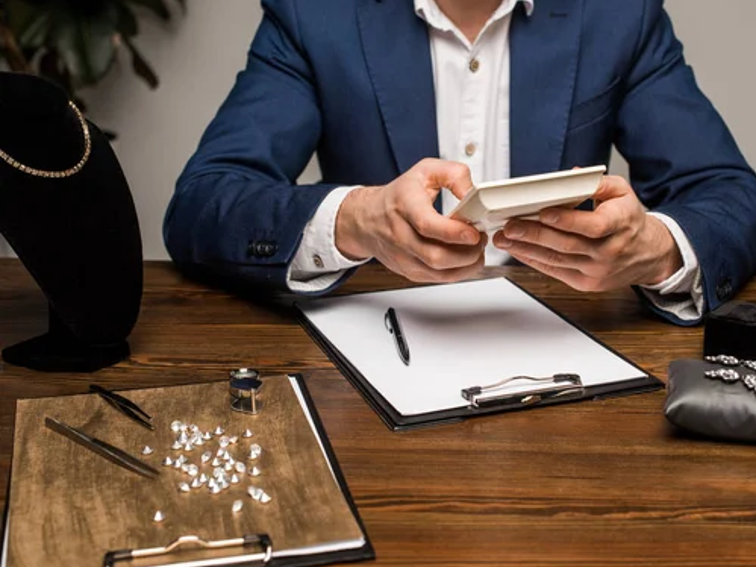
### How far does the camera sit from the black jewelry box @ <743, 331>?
Roughly 1.52 m

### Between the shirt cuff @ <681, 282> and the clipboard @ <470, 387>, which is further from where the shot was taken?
The shirt cuff

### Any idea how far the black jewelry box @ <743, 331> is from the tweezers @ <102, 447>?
Roughly 0.58 m

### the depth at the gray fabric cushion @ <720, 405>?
Roughly 1.35 m

